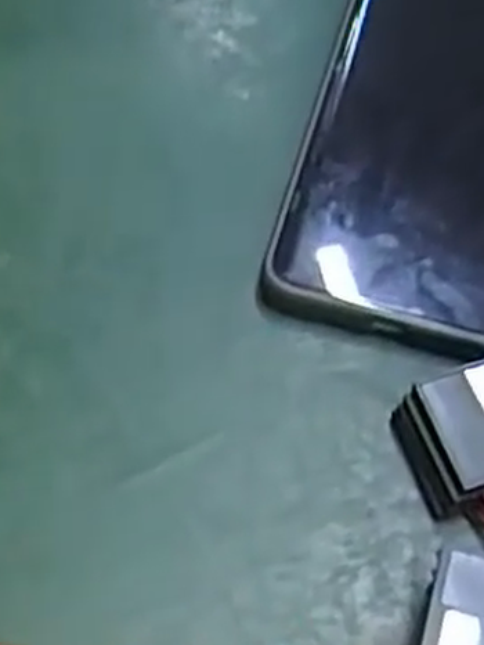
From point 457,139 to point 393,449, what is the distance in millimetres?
99

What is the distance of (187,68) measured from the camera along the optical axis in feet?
1.166

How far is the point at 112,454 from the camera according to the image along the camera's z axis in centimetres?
28.5

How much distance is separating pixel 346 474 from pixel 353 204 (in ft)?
0.264

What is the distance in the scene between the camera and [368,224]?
12.42 inches

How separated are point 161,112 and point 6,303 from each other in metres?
0.082

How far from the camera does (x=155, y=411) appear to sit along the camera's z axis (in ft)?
0.961

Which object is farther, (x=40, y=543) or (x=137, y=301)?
(x=137, y=301)

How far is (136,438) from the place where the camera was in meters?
0.288

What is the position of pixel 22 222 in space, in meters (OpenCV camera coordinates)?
(-0.065, -0.030, 0.327)

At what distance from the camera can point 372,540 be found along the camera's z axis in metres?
0.278

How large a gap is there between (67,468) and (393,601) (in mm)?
89

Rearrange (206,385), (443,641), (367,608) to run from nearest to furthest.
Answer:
(443,641) → (367,608) → (206,385)

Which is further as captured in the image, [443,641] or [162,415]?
[162,415]

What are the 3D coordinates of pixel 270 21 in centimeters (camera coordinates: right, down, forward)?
(0.9, -9.8, 36.2)

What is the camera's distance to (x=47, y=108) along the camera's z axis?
349 millimetres

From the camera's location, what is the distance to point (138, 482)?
0.919 feet

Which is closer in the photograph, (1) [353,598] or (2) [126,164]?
(1) [353,598]

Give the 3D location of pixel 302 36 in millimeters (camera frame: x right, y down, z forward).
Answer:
(19, -91, 355)

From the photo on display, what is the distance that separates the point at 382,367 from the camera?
30.5 centimetres

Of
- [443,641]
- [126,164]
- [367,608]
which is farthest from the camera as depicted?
[126,164]

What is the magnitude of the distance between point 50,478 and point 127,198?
9.2 cm
